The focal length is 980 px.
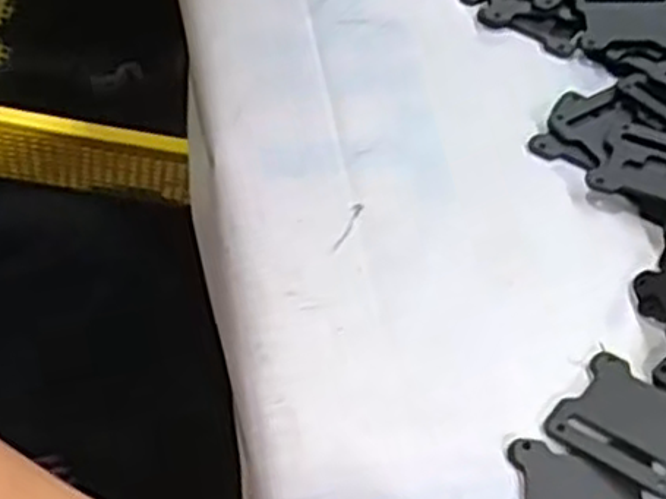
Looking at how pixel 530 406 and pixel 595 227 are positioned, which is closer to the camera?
pixel 530 406

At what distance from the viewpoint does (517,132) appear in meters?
0.447

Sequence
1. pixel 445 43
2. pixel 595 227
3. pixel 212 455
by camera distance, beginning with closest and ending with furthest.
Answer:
pixel 595 227, pixel 445 43, pixel 212 455

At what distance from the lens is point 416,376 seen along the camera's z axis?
1.198 ft

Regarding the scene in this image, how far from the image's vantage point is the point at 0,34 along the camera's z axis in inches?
29.98

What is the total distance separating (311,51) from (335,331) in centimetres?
15.1

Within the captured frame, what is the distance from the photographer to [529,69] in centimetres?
47.0

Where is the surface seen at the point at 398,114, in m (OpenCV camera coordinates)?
(0.030, -0.061, 0.445)

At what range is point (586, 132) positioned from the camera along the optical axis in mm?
441

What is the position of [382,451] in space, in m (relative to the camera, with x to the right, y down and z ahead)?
(0.018, 0.071, 0.347)

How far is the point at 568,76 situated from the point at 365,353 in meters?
0.184

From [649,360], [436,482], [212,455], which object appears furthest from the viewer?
[212,455]

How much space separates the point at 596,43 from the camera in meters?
0.473

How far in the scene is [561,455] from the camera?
0.349 meters

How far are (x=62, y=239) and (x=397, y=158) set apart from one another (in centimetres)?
34.2

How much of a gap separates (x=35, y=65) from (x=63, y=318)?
7.26 inches

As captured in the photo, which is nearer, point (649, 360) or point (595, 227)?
point (649, 360)

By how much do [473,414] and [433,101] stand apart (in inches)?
6.33

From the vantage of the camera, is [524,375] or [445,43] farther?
[445,43]

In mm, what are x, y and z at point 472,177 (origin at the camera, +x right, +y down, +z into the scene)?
(61, -32, 430)

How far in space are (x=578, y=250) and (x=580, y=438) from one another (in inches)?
3.47

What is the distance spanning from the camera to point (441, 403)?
0.359 metres

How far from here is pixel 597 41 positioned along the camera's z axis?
1.548 ft
